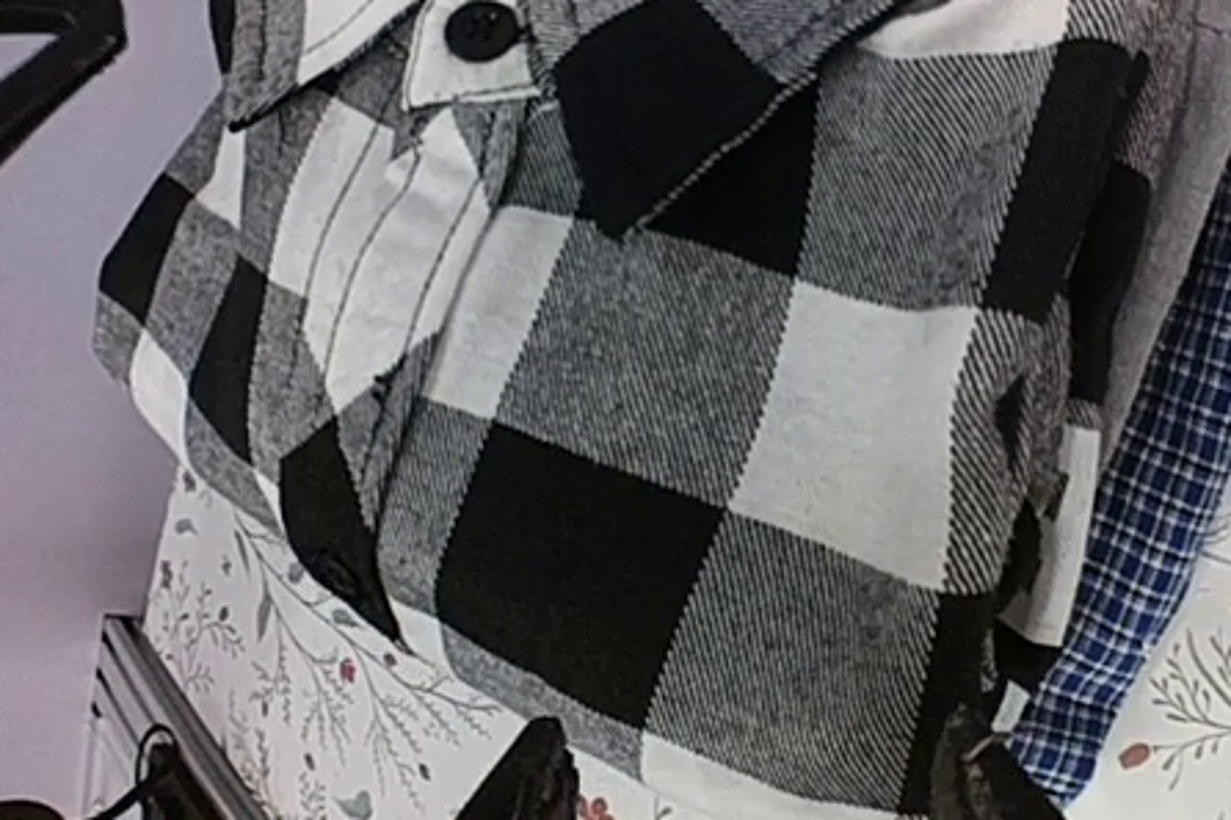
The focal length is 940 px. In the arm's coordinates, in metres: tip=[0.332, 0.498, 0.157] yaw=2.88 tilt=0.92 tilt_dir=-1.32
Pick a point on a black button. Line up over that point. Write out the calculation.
Black button: pixel (487, 28)
Going straight down, the gripper lands at: (849, 724)
Offset right in the image ~ -0.051 m
Offset up in the image ~ 0.110 m
Image right, in the arm's axes = (cos(yaw), sin(yaw)) = (cos(2.88), sin(2.88)) = (-0.966, 0.259)
Image up, in the arm's axes = (-sin(yaw), cos(yaw)) = (-0.259, -0.966)
Move = offset right * image right + offset up * image up = -0.051 * (-0.966, 0.259) + 0.110 * (-0.259, -0.966) = (0.021, -0.119) m
Goal = tip + move = (0.332, 0.498) + (0.021, -0.119) = (0.353, 0.379) m
Length of the move = sqrt(0.021**2 + (-0.119)**2) = 0.121 m
Already lined up (within 0.02 m)? 0.121 >= 0.02, so no
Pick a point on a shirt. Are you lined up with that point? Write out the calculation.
Shirt: pixel (597, 271)
Going straight down, the gripper lands at: (849, 724)
Offset right in the image ~ -0.035 m
Offset up in the image ~ 0.066 m
Image right, in the arm's axes = (cos(yaw), sin(yaw)) = (cos(2.88), sin(2.88)) = (-0.966, 0.259)
Image up, in the arm's axes = (-sin(yaw), cos(yaw)) = (-0.259, -0.966)
Move = offset right * image right + offset up * image up = -0.035 * (-0.966, 0.259) + 0.066 * (-0.259, -0.966) = (0.017, -0.073) m
Goal = tip + move = (0.332, 0.498) + (0.017, -0.073) = (0.349, 0.425) m
Length of the move = sqrt(0.017**2 + (-0.073)**2) = 0.075 m
Lined up (within 0.02 m)? 0.075 >= 0.02, so no
